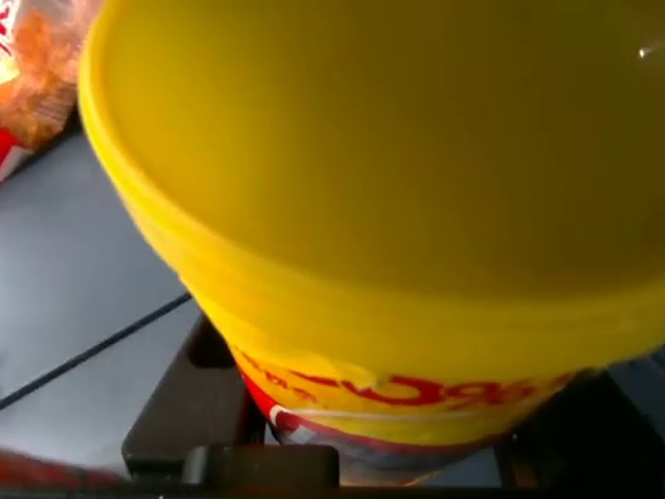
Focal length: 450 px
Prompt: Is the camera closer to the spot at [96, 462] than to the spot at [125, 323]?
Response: Yes

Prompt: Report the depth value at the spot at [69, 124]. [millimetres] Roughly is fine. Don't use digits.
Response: Three hundred eighty-three millimetres

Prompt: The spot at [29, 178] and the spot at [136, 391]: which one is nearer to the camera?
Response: The spot at [136, 391]

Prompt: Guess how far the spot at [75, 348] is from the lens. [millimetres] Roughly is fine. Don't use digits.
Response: Two hundred sixty-nine millimetres

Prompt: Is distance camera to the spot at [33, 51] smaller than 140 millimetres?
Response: No

